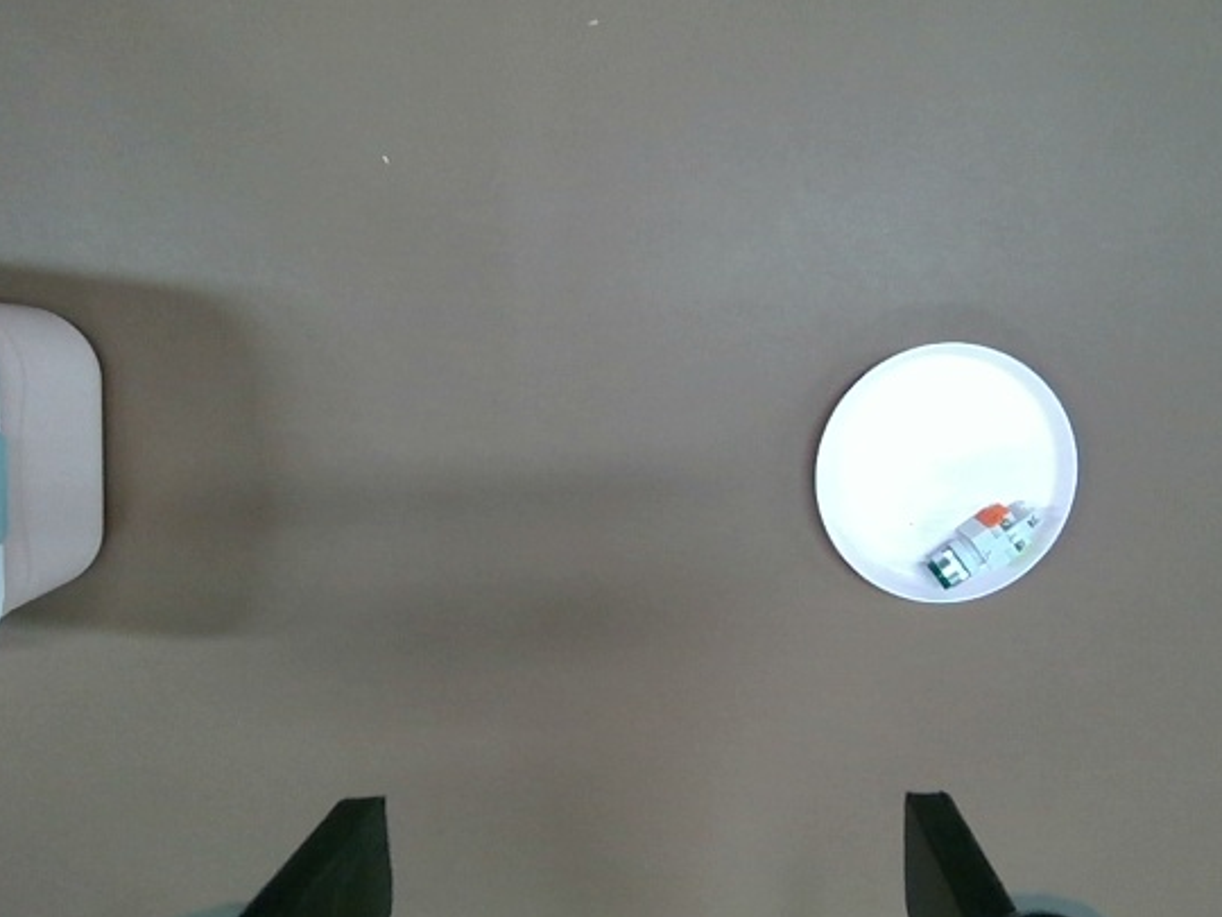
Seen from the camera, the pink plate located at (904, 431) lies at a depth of 62.1 cm.
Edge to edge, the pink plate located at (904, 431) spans 18.7 cm.
